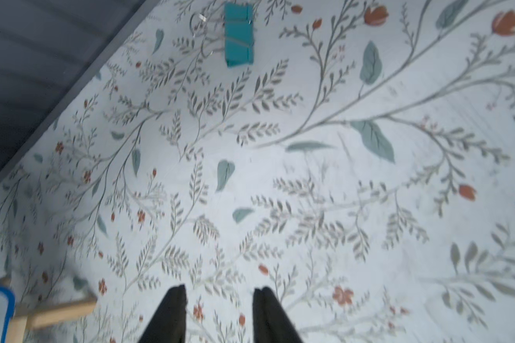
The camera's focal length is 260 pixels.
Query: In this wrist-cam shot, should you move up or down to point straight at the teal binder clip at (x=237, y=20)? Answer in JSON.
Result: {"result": "up"}
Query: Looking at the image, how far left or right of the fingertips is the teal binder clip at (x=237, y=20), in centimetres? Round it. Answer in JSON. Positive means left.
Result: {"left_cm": -1}
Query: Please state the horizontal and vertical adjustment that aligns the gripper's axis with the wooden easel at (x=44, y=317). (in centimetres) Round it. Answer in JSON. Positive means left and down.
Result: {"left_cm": 20, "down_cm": 20}
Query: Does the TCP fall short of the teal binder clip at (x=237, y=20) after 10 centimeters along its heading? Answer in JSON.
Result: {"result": true}
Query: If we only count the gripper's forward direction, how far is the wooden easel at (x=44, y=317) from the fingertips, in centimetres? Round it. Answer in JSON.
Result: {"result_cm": 12}
